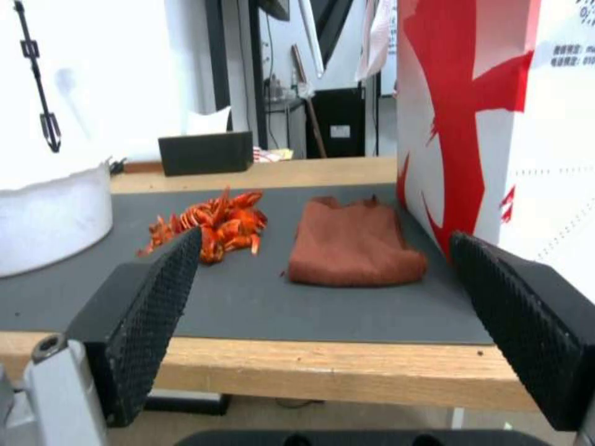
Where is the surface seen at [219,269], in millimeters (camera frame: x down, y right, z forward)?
(42, -98, 380)

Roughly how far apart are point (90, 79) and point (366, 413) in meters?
1.284

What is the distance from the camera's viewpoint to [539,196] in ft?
0.783

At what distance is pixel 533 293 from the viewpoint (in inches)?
3.17

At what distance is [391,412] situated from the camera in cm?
115.3

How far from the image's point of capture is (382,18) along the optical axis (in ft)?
0.929

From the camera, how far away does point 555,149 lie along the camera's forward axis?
0.754 ft

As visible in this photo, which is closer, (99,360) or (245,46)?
(99,360)

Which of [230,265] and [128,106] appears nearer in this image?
[230,265]

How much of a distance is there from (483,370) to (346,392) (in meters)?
0.104

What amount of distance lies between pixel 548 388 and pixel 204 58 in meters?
1.161

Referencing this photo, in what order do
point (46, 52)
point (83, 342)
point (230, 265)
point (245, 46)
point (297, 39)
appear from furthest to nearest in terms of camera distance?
point (297, 39) > point (245, 46) > point (46, 52) > point (230, 265) > point (83, 342)

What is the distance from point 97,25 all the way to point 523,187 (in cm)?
107.2

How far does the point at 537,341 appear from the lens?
0.257 ft

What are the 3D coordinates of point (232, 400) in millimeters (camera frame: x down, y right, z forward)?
(546, -265, 1246)

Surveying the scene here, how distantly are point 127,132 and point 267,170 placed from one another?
47.7cm

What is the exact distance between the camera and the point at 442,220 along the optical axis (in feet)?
1.088

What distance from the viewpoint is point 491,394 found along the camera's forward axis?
0.728 ft

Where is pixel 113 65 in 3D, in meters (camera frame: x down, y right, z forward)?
(-0.358, -0.550, 0.899)

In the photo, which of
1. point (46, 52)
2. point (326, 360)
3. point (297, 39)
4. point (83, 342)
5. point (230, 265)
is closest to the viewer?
point (83, 342)

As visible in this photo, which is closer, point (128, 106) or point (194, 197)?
point (194, 197)

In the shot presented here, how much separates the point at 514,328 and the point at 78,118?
1186 millimetres

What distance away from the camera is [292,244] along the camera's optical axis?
424 mm
